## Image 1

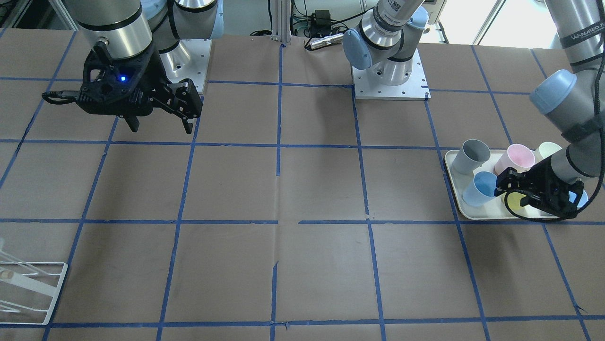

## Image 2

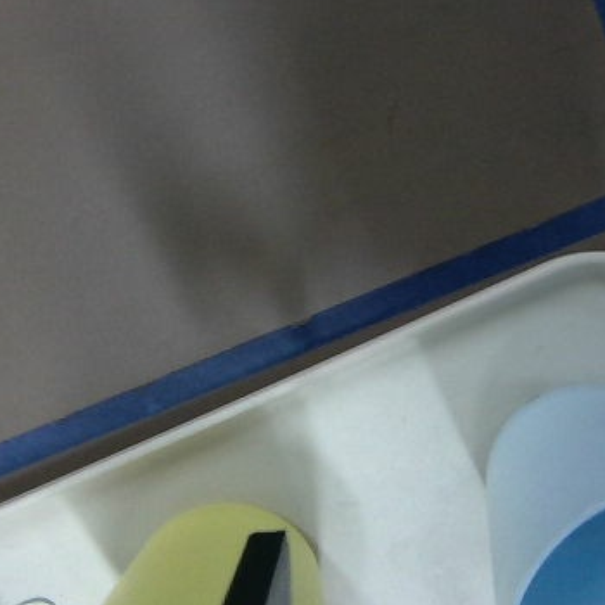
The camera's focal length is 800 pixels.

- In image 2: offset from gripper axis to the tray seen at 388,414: left by 1.4 centimetres, up by 0.7 centimetres
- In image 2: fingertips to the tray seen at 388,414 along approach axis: 8.5 centimetres
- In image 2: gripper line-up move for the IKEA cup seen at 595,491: right by 3.0 centimetres, up by 1.2 centimetres
